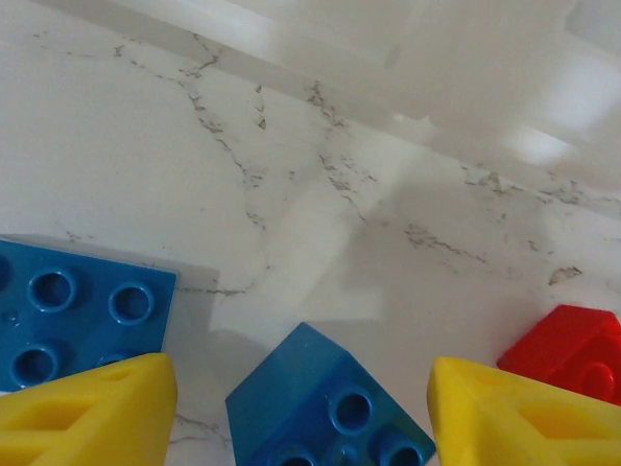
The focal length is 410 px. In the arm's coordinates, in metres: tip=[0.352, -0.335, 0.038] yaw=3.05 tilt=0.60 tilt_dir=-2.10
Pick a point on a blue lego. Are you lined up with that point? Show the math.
Blue lego: pixel (318, 433)
Going straight down, the gripper lands at: (302, 376)
Error right in the image ≈ 0.000 m
Error up in the image ≈ -0.006 m
Image right, in the arm's axes = (cos(yaw), sin(yaw)) = (cos(3.05), sin(3.05)) = (-0.996, 0.091)
Image up, in the arm's axes = (-sin(yaw), cos(yaw)) = (-0.091, -0.996)
Move = error right × image right + error up × image up = 0.000 × (-0.996, 0.091) + (-0.006) × (-0.091, -0.996) = (0.001, 0.006) m
Target = tip + move = (0.352, -0.335) + (0.001, 0.006) = (0.353, -0.329) m
Length of the move = √(0.001² + 0.006²) = 0.006 m
Lined up (within 0.02 m)? 0.006 < 0.02, so yes
